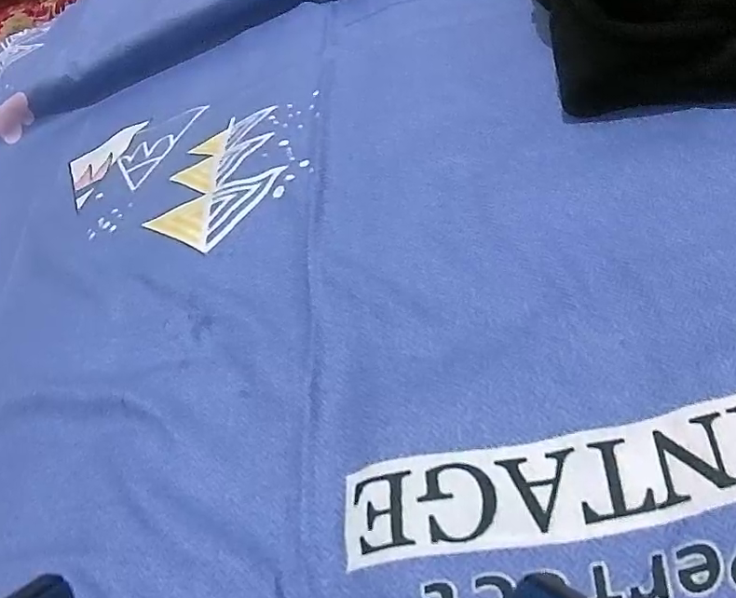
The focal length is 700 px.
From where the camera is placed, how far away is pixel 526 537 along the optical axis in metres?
0.184

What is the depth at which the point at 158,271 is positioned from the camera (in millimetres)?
339

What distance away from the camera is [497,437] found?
209mm

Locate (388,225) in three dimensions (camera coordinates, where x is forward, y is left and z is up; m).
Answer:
(0.296, -0.009, 0.031)

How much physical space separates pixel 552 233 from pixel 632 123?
0.074 m

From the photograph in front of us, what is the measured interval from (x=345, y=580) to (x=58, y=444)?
0.535ft

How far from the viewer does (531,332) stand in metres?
0.231

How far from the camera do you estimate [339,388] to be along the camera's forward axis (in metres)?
0.245

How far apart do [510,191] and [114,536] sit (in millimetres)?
209

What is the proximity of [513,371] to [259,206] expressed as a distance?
0.169 m

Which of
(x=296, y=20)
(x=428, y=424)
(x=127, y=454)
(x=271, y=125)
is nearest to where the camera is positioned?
(x=428, y=424)

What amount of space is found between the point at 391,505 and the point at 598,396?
0.072m

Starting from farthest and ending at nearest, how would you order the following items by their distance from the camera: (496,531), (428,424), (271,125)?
(271,125), (428,424), (496,531)

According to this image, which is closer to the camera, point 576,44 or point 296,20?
point 576,44

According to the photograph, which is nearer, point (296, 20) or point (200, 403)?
point (200, 403)

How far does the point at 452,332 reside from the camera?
0.244 meters

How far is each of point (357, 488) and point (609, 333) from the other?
0.096m

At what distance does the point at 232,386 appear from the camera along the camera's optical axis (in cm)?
26.6

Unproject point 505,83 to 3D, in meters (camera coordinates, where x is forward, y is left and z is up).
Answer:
(0.339, -0.070, 0.111)

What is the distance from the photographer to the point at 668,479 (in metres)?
0.179

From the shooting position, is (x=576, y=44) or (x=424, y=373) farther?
(x=576, y=44)

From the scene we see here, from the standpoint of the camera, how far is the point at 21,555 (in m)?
0.254

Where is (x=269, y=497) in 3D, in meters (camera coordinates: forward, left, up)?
(0.226, 0.033, -0.066)
